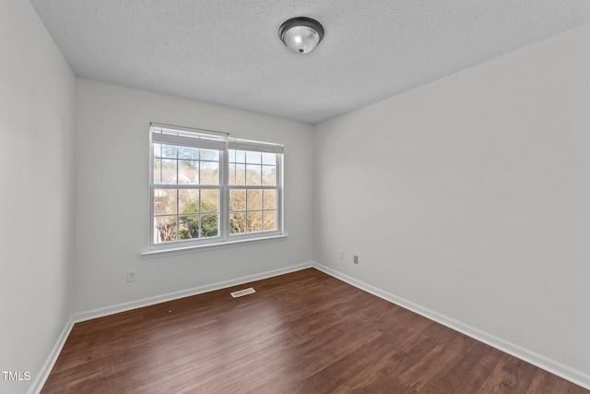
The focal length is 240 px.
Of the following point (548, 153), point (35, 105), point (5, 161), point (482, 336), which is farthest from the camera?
point (482, 336)

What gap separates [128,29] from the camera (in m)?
1.75

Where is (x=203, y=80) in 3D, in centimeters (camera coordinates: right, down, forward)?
(-98, -124, 254)

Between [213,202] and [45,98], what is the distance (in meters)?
1.92

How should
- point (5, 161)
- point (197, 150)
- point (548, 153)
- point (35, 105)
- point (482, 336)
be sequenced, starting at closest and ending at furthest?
point (5, 161), point (35, 105), point (548, 153), point (482, 336), point (197, 150)

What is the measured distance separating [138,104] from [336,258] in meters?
3.37

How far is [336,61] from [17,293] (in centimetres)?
278

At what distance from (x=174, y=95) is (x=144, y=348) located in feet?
8.86

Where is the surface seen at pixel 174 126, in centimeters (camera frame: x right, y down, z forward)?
(-149, -87, 293)

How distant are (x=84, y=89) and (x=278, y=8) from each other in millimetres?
2280

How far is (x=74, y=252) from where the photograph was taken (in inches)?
95.3

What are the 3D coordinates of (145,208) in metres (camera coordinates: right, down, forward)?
(-1.77, 0.14, 2.80)

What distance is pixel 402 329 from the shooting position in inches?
92.0

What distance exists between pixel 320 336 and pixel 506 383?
1372mm

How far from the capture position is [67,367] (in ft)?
5.87

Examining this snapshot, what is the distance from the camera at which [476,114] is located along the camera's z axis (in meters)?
2.23

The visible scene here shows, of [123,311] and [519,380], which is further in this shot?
[123,311]

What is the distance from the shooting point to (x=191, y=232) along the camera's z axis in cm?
318

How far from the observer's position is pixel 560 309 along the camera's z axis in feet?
5.86

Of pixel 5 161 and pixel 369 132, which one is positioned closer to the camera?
pixel 5 161

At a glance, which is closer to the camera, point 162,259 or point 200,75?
point 200,75

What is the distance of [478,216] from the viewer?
7.29 feet

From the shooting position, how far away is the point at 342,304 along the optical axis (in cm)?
286
